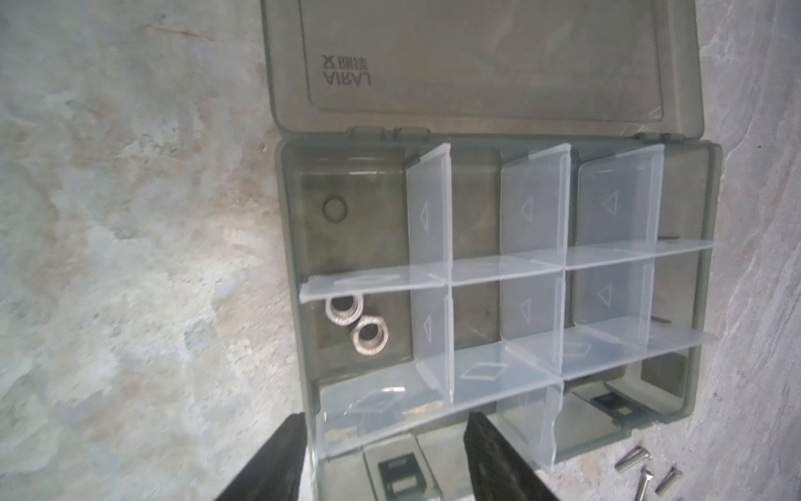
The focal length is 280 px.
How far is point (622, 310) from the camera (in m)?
0.202
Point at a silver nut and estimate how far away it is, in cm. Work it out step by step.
Pixel: (343, 317)
Endpoints: (325, 313), (363, 308)
Size in pixels = sqrt((363 - 325)^2 + (313 - 308)^2) = 38 px
Actual size: about 2.3 cm
Depth = focal length * actual size / size in pixels = 280 * 2.3 / 38 = 16.9 cm
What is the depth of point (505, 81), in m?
0.194
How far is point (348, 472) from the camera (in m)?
0.196
